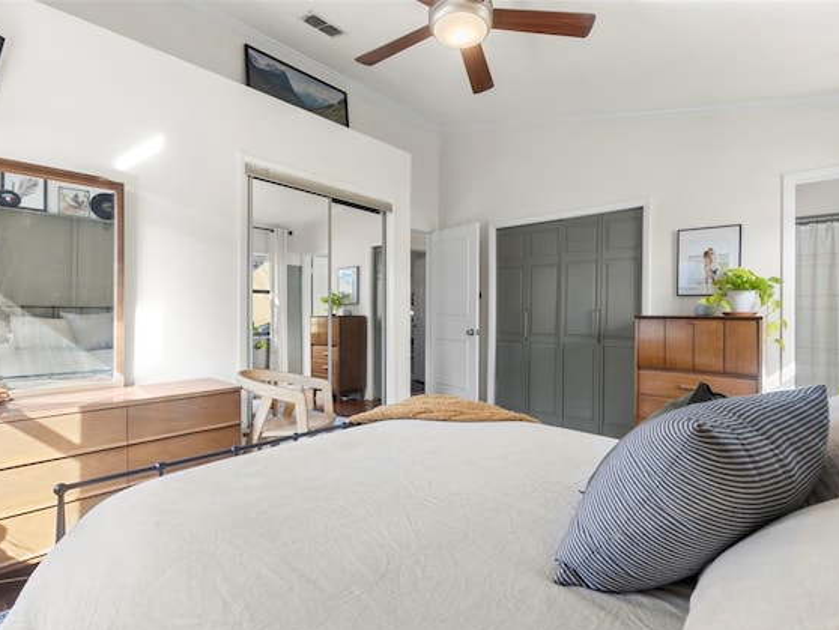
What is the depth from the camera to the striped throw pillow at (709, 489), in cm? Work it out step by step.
Opposite edges: (554, 574), (828, 395)
Real size parallel to the image plane ≈ 46.7 cm
Size in pixels = √((828 - 554)² + (574 - 395)²) = 327 px
Focal length ≈ 450 px
Distance = focal length · real size / size in pixels = 450 · 46.7 / 327 = 64.3 cm
